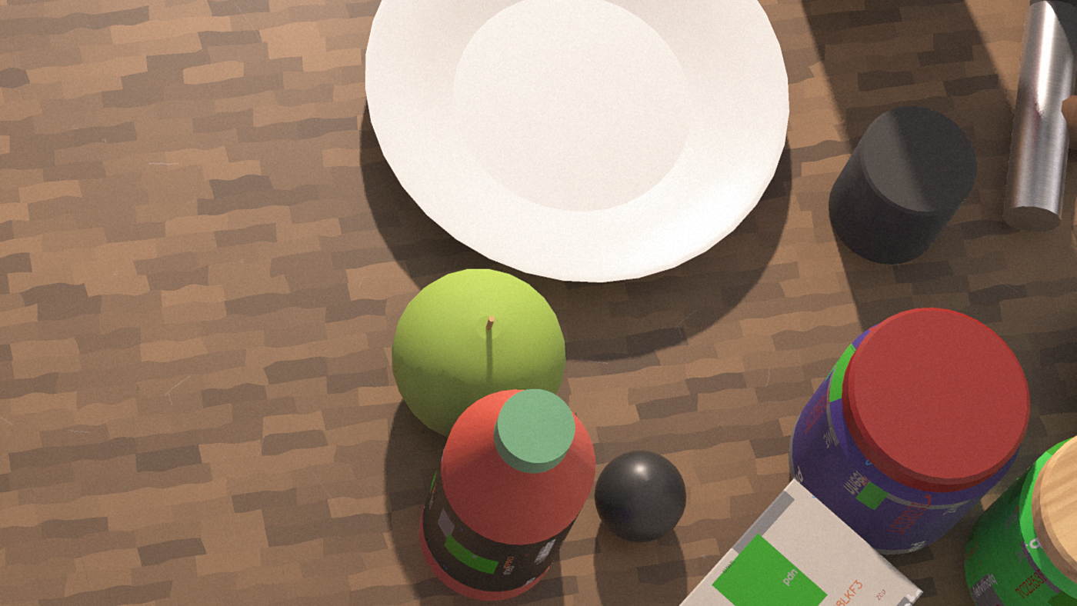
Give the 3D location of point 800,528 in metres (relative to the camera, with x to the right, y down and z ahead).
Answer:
(0.108, 0.093, 1.077)

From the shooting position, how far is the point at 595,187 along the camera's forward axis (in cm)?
119.7

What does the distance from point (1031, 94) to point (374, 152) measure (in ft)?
1.02

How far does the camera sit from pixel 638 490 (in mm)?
1109

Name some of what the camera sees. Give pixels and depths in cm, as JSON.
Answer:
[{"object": "bottle", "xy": [506, 493], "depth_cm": 101.7}, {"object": "ball", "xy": [640, 496], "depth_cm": 110.9}]

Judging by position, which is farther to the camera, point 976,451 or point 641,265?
point 641,265

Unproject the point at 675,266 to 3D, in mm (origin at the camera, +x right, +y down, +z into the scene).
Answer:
(63, -17, 1193)

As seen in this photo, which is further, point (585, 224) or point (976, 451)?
point (585, 224)

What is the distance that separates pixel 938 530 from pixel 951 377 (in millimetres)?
80

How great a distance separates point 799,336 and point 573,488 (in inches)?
7.90

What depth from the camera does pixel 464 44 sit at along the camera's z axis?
1214 mm

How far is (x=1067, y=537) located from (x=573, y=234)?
26.5 centimetres

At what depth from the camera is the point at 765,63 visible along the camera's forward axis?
1215 mm

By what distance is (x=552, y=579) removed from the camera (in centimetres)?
113.0

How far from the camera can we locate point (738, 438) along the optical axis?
1.17 metres

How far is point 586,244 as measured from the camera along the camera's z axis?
46.32 inches

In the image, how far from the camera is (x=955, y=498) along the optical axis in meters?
1.08

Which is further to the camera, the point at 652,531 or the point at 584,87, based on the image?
the point at 584,87
